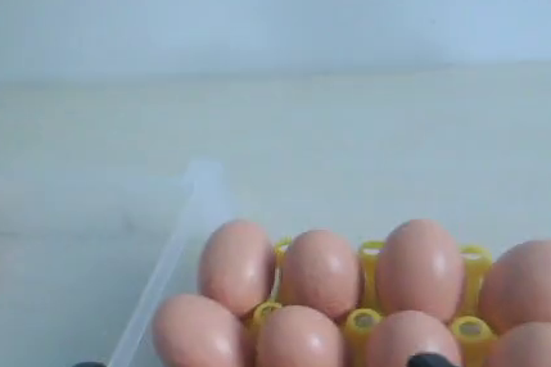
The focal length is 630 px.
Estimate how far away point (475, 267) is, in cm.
31.5
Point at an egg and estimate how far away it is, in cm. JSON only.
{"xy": [420, 262], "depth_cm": 29.6}
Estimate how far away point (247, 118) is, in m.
0.528
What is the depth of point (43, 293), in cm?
43.2
